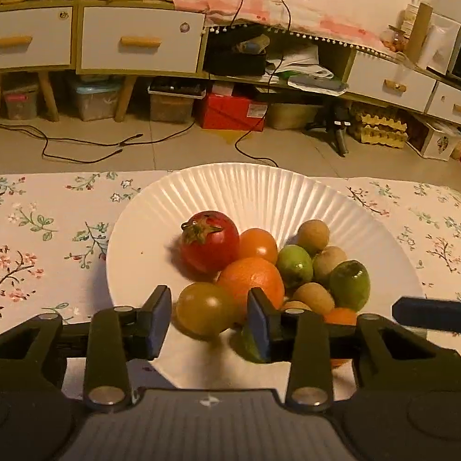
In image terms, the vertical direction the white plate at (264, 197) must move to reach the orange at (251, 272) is down.
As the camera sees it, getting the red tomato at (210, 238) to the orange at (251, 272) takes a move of 0.023 meters right, 0.018 meters down and 0.008 meters back.
